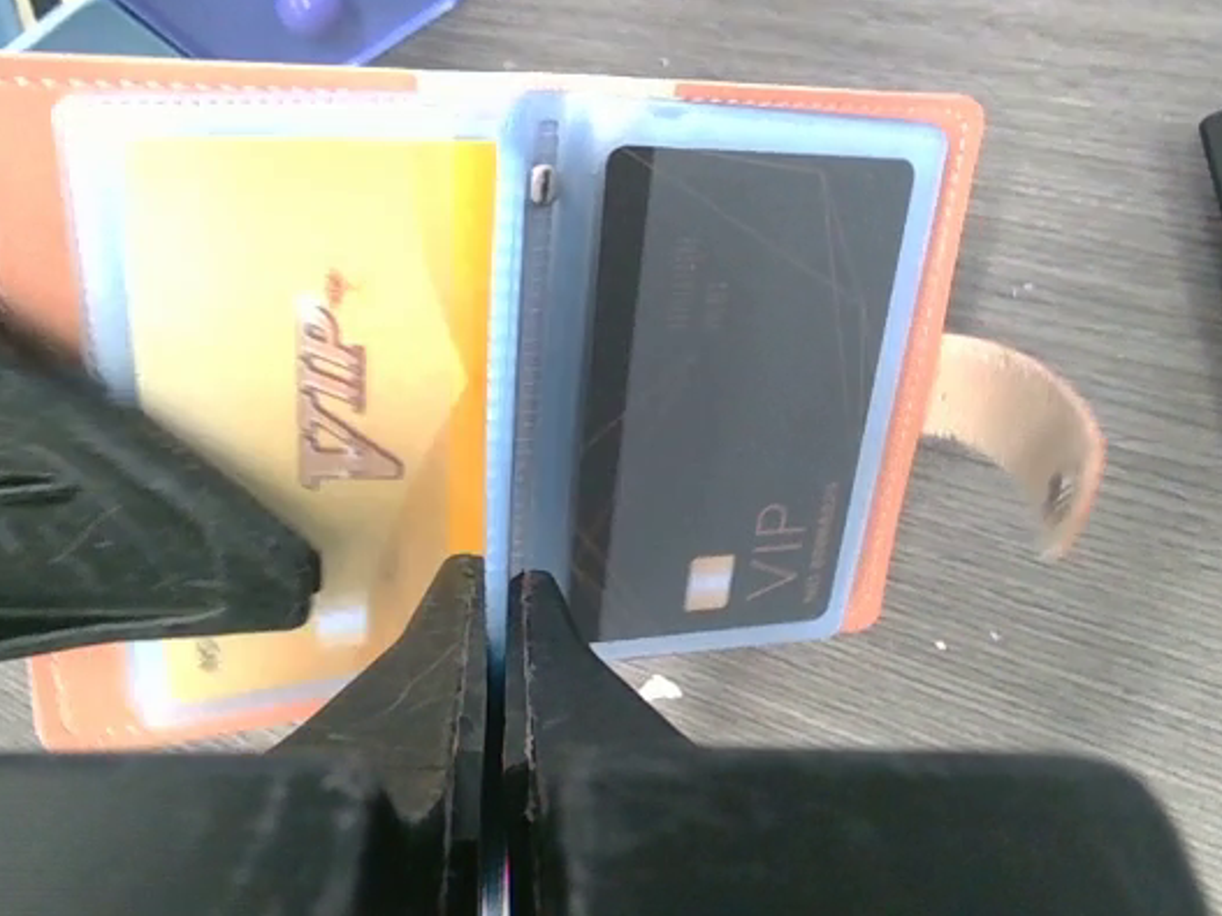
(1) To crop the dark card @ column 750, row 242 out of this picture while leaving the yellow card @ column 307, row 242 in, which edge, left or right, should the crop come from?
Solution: right
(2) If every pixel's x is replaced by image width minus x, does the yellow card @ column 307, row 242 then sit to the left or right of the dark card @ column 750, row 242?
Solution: right
